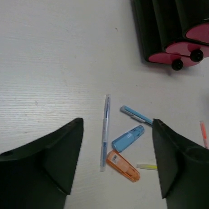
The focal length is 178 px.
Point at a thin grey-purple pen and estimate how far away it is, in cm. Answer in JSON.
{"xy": [105, 132], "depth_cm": 35.3}
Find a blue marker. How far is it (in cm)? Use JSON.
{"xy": [127, 139], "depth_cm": 36.8}
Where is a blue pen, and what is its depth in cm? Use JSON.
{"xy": [136, 115], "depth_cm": 39.1}
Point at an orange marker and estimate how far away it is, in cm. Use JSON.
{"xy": [123, 166], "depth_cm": 34.8}
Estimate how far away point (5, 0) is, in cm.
31.5
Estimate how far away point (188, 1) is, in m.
0.329
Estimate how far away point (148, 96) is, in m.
0.440
